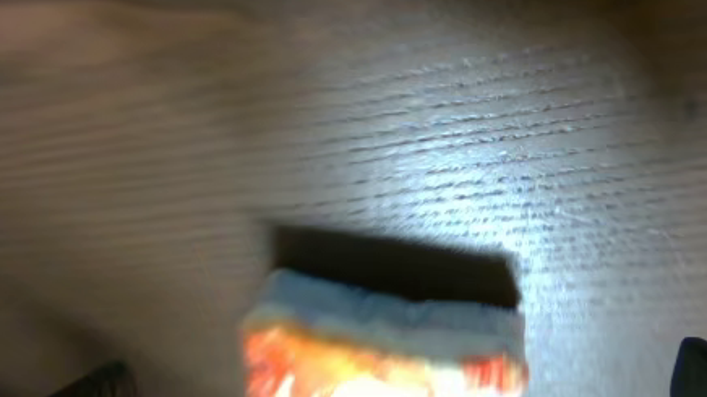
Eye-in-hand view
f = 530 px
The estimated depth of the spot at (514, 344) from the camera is 133 millimetres.
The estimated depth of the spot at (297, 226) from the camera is 145 millimetres.
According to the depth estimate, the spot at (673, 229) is 123 millimetres from the camera.
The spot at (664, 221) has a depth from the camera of 123 millimetres.
